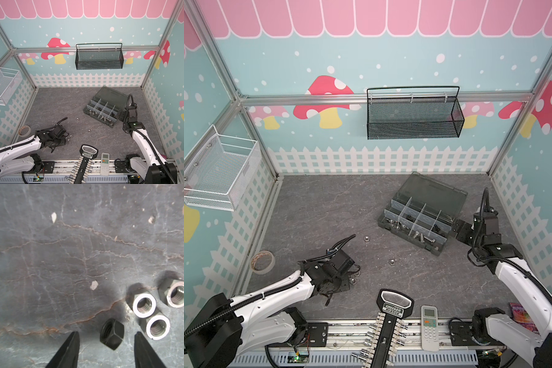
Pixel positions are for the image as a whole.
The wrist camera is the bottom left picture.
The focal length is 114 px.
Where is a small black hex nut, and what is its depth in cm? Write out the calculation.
Position in the image: (112, 333)
Edge pixels: (102, 327), (122, 340)
Span in pixels = √((122 − 102)² + (340 − 327)²) = 24 px
Physical span ≈ 2.1 cm
Distance = focal length × physical span ÷ span in pixels = 114 × 2.1 ÷ 24 = 10.0 cm
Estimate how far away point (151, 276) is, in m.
0.108
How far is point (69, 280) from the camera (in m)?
0.098
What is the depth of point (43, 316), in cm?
10.1
